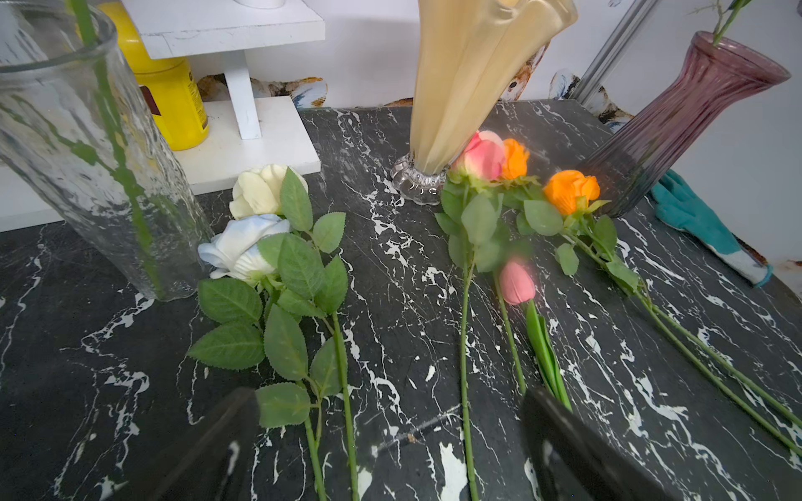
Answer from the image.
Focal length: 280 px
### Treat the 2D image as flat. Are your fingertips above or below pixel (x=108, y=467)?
The fingertips appear above pixel (x=108, y=467) in the 2D image.

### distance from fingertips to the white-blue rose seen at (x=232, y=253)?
21.0cm.

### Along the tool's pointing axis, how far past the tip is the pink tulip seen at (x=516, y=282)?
Something like 19.6cm.

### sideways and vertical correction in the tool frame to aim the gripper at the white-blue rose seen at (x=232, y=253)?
Move 14.0cm left and 2.9cm down.

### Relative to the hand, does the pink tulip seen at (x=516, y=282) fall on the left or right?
The pink tulip seen at (x=516, y=282)? right.

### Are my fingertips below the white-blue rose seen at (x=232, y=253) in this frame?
Yes.

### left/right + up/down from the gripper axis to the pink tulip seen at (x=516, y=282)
It's 13.7cm right and 8.7cm down.

